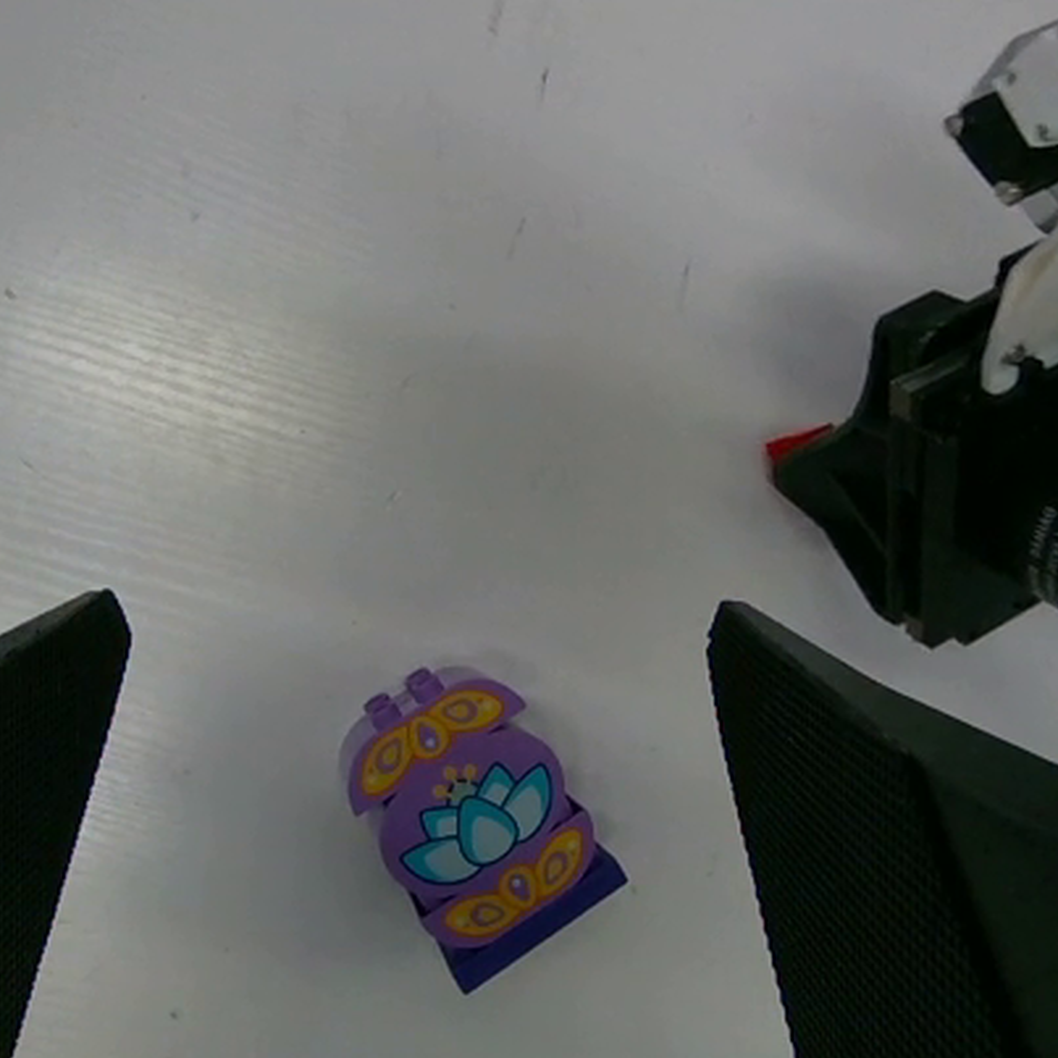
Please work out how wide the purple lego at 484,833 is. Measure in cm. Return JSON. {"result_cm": 6.3}
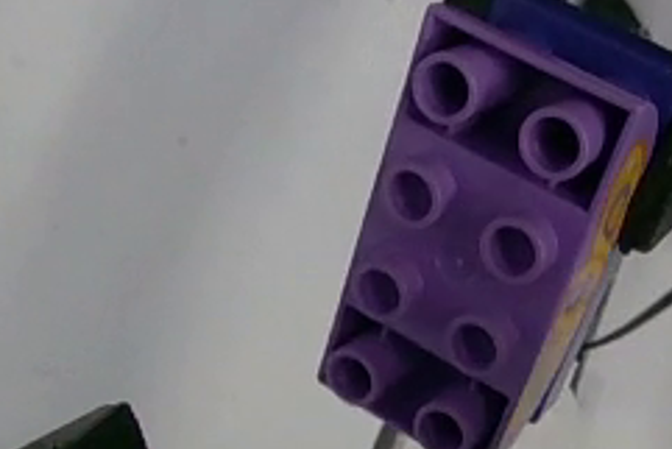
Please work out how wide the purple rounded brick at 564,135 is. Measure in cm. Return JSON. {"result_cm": 1.0}
